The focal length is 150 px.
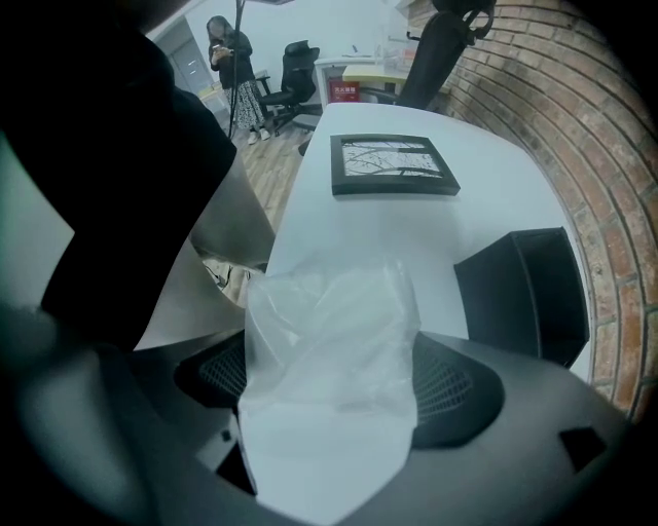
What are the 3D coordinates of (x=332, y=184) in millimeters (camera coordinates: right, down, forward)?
(3, -85, 165)

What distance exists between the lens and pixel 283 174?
136.2 cm

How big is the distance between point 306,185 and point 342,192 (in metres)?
0.05

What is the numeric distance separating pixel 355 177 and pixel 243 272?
1078mm

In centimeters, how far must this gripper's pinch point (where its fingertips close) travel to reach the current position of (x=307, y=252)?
7.8

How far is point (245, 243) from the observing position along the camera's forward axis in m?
0.33

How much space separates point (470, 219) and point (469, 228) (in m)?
0.01

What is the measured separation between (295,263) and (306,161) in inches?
6.20

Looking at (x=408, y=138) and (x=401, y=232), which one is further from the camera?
(x=408, y=138)

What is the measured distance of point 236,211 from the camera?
0.861 ft

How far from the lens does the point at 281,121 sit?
1762 mm

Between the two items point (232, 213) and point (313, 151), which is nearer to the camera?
point (313, 151)

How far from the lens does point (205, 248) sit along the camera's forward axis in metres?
0.27

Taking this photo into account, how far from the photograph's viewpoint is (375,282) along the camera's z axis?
0.11 m

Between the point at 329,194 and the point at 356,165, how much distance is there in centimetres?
5.3

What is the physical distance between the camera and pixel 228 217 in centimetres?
25.4

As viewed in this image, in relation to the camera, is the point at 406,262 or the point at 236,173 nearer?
the point at 406,262

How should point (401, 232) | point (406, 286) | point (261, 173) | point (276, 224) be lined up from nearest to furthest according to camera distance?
1. point (406, 286)
2. point (401, 232)
3. point (276, 224)
4. point (261, 173)

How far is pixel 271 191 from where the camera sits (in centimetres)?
128.2

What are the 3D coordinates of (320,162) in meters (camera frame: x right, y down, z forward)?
(-0.013, -0.138, 0.201)

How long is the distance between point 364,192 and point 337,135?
0.12 metres

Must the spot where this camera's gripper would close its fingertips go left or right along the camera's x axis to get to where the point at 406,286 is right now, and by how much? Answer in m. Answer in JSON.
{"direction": "right", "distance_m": 0.075}

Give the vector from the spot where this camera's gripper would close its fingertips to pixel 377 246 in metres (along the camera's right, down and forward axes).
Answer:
(0.054, -0.066, 0.042)

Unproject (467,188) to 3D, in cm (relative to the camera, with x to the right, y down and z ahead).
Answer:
(19.1, -9.9, 16.3)

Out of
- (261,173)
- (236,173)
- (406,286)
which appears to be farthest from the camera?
(261,173)

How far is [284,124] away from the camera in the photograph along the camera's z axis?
1.74 m
